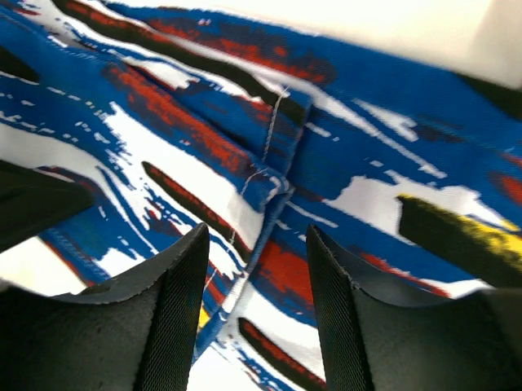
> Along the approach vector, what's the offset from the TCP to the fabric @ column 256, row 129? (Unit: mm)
47
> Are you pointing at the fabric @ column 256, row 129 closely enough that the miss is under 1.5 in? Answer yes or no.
Yes.
